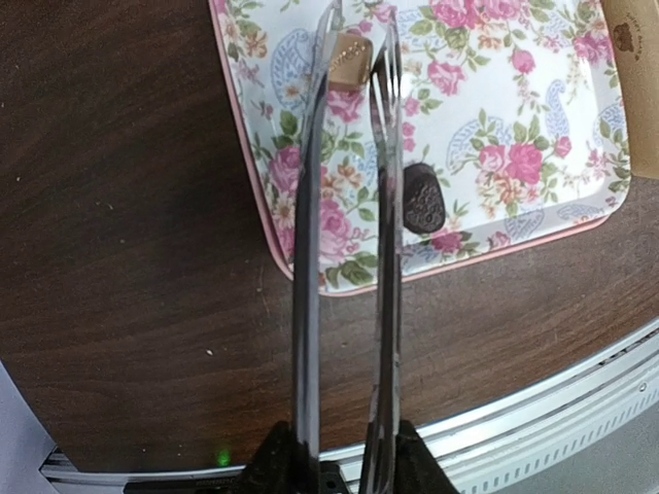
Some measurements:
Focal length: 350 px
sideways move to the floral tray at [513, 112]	9.1 centimeters to the right
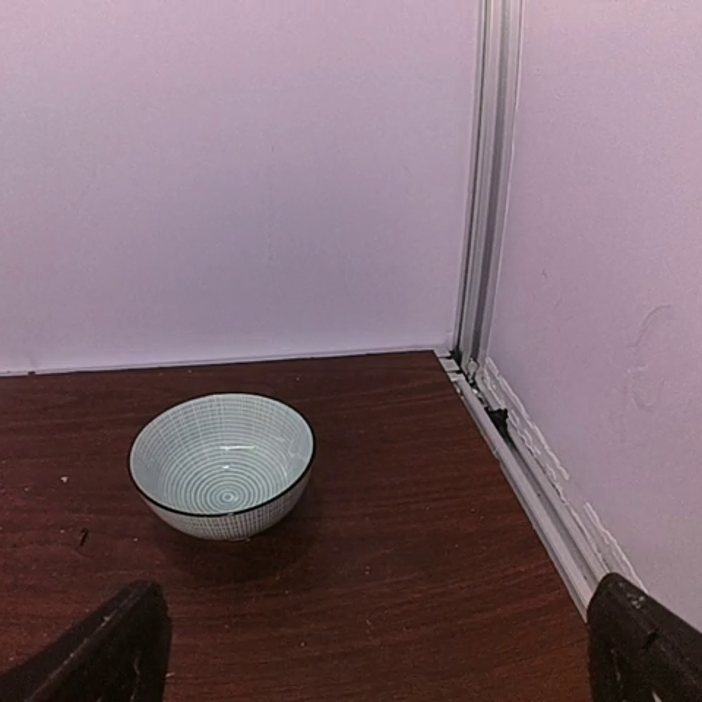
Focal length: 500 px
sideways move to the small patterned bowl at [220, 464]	9.9 centimeters to the left
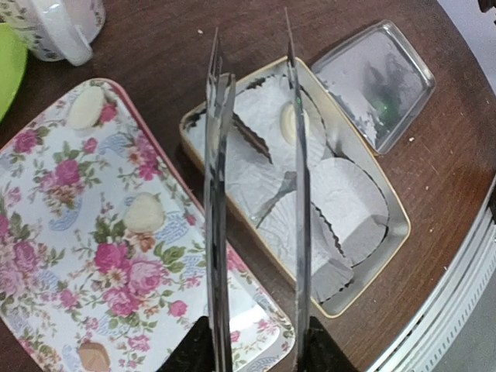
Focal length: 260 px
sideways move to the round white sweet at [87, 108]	14.0 centimeters to the left
